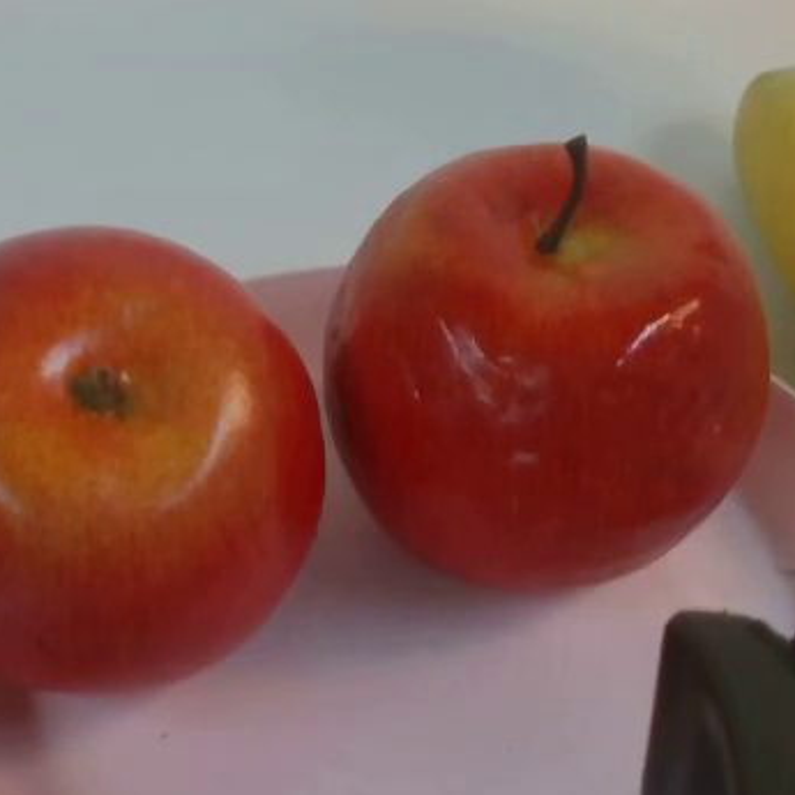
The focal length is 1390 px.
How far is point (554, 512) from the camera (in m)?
0.192
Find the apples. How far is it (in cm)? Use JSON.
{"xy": [88, 455], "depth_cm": 16.7}
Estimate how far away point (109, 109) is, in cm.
31.1
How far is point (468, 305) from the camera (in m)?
0.186
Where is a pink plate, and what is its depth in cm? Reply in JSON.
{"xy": [429, 775], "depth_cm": 20.9}
